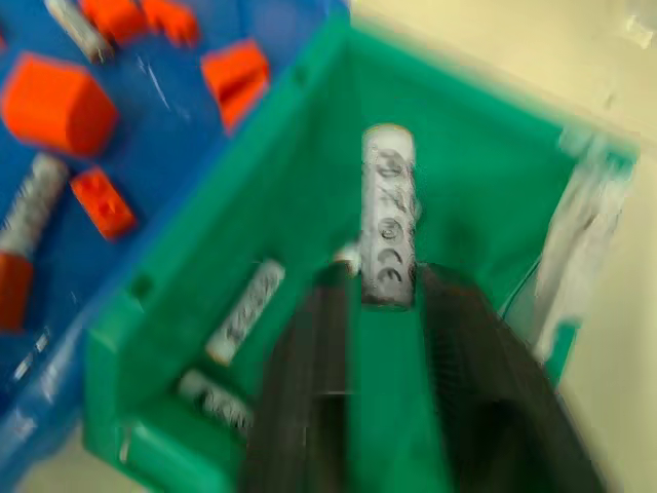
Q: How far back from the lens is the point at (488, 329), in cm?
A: Close to 6.8cm.
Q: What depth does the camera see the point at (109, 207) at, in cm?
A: It's 19.4cm away.
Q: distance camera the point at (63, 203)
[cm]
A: That's 20.0cm.
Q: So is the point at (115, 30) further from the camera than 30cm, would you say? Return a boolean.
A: false
